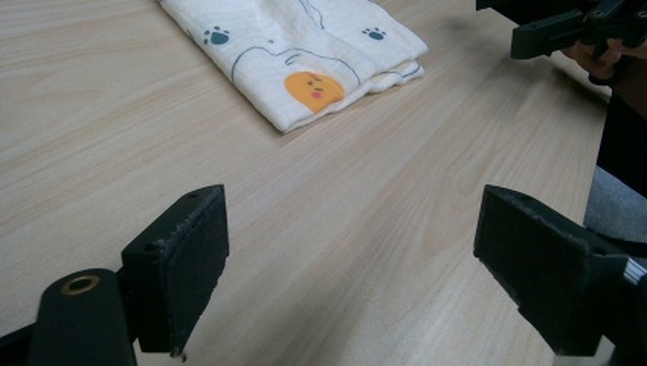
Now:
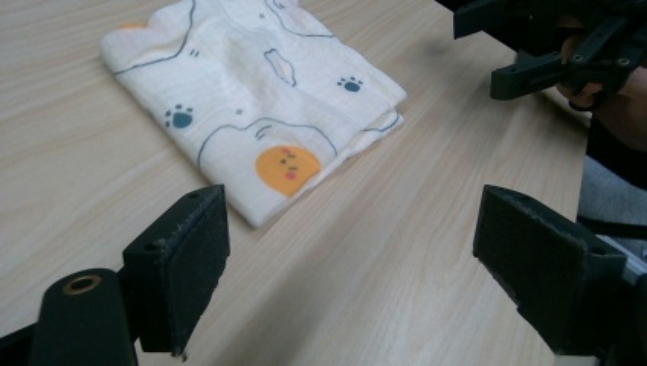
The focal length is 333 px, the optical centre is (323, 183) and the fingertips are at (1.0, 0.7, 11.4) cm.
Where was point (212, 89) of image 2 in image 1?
[248, 20]
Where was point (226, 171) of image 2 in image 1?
[258, 81]
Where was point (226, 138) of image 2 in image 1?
[259, 56]
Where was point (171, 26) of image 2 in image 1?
out of view
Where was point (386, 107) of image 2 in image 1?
[408, 55]
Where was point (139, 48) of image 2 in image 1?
out of view
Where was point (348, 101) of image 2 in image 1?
[372, 46]
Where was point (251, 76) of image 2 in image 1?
[283, 14]
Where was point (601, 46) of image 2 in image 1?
[622, 3]
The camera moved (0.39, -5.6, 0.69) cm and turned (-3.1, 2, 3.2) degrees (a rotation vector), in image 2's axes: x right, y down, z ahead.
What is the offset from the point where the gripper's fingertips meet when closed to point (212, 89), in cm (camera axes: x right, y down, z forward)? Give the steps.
Match in image 1: (248, 20)
Lens distortion: small
With the camera's turn undone = (248, 20) rotated by (3.1, -2, -3.2) degrees = (223, 0)
Disparity in y = 0 - 89 = -89 px
Pixels from centre = 0 - 183 = -183 px
Depth = (focal length * move down - pixels from centre * move ahead) / disparity = (333 * (-5.6) - (-183) * 0.69) / (-89) = (-1864.8 - (-126.27)) / (-89) = -1738.53 / (-89) = 19.5 cm
Right of the camera = (x - centre x) * depth / focal length = (212 - 323) * 19.5 / 333 = -6.5 cm
Down from the camera = (y - centre y) * depth / focal length = (89 - 183) * 19.5 / 333 = -5.5 cm
From the fingertips = (right, down, depth) - fingertips = (-6.5, -5.5, 19.5) - (1.0, 0.7, 11.4) = (-7.5, -6.2, 8.1) cm
Would the fingertips close on that exact spot? no
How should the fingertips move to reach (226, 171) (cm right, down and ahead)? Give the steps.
Match in image 1: (258, 81)
Lens distortion: small
With the camera's turn undone = (258, 81) rotated by (3.1, -2, -3.2) degrees = (238, 64)
Disparity in y = 64 - 171 = -107 px
Pixels from centre = 64 - 183 = -119 px
Depth = (focal length * move down - pixels from centre * move ahead) / disparity = (333 * (-5.6) - (-119) * 0.69) / (-107) = (-1864.8 - (-82.11)) / (-107) = -1782.69 / (-107) = 16.7 cm
Right of the camera = (x - centre x) * depth / focal length = (226 - 323) * 16.7 / 333 = -4.9 cm
Down from the camera = (y - centre y) * depth / focal length = (171 - 183) * 16.7 / 333 = -0.6 cm
From the fingertips = (right, down, depth) - fingertips = (-4.9, -0.6, 16.7) - (1.0, 0.7, 11.4) = (-5.9, -1.3, 5.3) cm
Would the fingertips close on that exact spot? no
